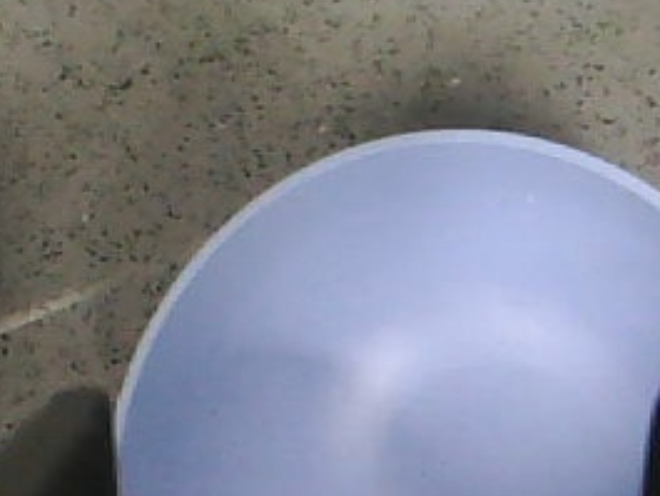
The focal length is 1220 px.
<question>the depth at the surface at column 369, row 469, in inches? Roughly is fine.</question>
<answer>13 inches</answer>
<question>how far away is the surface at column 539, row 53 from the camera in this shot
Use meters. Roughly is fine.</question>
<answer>0.34 meters</answer>
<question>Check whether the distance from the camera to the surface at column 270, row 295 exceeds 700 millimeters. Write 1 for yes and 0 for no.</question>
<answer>0</answer>
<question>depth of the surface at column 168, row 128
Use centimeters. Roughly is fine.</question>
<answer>38 centimeters</answer>
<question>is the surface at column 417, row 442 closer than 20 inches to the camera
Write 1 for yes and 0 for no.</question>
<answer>1</answer>
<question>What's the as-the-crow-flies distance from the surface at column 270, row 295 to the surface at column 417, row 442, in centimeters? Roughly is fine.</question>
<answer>6 centimeters</answer>
